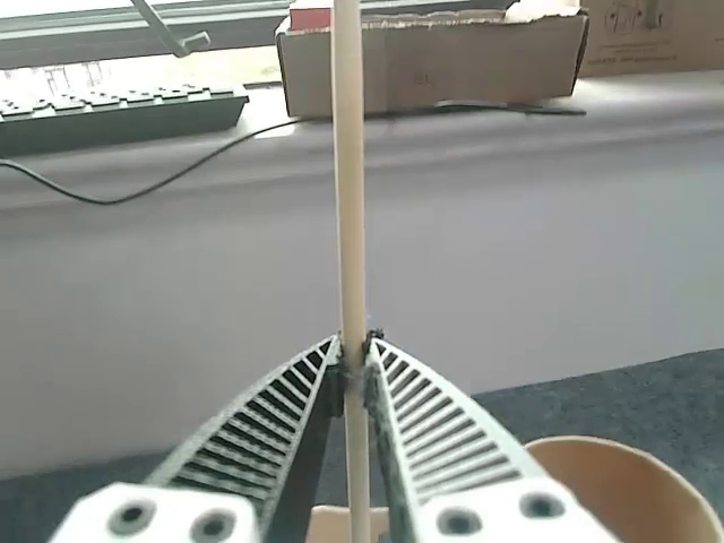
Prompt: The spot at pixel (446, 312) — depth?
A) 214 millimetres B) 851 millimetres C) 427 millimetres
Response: C

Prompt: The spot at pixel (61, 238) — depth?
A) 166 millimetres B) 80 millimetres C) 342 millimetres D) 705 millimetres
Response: C

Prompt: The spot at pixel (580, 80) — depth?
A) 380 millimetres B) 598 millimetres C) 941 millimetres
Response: A

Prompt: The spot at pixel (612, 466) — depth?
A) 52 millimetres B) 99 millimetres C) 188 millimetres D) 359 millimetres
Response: C

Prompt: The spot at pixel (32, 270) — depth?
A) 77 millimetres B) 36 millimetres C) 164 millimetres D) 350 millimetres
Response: D

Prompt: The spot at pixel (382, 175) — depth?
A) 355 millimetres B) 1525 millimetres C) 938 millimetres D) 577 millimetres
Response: A

